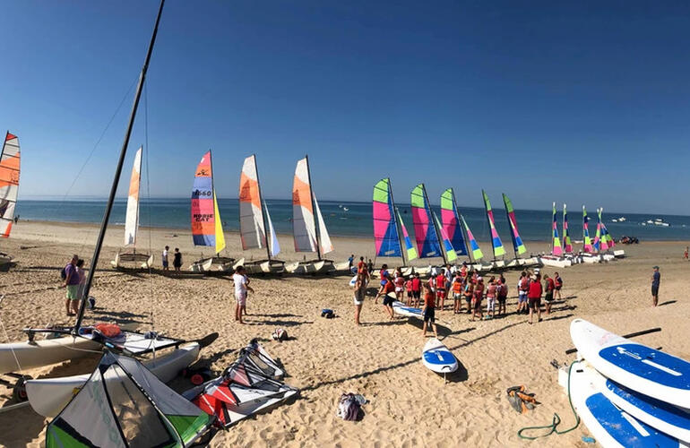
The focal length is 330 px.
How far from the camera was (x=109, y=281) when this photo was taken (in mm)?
13195

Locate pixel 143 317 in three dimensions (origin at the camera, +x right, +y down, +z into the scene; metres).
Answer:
(-5.55, 2.58, 9.23)

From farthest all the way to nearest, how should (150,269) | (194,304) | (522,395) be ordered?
(150,269)
(194,304)
(522,395)

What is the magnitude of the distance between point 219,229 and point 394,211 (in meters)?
8.84

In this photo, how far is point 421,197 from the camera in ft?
61.4

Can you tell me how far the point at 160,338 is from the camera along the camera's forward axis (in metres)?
6.73

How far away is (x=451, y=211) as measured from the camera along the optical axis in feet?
65.0

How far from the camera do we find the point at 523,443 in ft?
16.4

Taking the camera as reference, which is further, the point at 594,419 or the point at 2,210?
the point at 2,210

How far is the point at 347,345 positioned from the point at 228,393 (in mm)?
3505

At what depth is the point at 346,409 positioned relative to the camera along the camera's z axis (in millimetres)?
5332

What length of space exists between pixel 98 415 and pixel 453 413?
5.10 m

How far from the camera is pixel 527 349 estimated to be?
27.0 feet

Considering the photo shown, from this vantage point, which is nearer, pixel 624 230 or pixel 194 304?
pixel 194 304

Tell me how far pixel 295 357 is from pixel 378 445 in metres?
2.95

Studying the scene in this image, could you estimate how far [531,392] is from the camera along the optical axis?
6.32 m

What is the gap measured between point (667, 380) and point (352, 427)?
4.48m

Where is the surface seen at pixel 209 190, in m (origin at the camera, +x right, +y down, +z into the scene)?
(-6.61, -1.64, 16.30)

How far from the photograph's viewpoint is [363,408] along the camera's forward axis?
5660mm

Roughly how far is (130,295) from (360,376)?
9.11 m

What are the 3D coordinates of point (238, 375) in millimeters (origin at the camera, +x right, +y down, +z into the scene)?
(-1790, 2561, 5641)

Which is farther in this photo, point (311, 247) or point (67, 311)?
point (311, 247)

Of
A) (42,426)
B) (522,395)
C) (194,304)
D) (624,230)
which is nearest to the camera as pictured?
(42,426)
